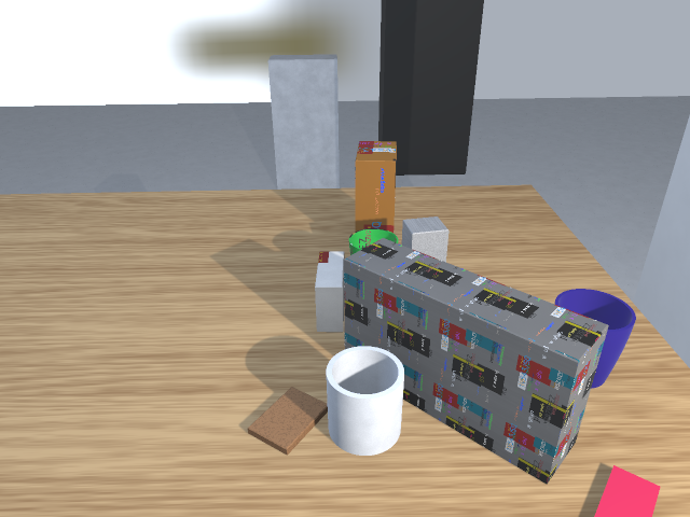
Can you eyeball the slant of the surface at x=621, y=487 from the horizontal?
0°

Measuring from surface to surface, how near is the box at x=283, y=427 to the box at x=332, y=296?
8.3 cm

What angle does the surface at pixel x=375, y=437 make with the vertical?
1°

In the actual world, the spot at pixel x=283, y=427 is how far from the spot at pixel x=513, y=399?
16.9 cm

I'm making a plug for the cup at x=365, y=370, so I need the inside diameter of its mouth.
4.8 cm

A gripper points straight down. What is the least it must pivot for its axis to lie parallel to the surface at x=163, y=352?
90°

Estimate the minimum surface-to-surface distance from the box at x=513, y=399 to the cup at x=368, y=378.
1.5 cm

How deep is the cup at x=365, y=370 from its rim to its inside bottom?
5.1 cm

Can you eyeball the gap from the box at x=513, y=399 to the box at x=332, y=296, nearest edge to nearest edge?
3.3 cm

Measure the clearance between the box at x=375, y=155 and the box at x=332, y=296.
9.3 cm

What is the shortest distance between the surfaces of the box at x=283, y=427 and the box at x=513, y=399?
4.8 cm

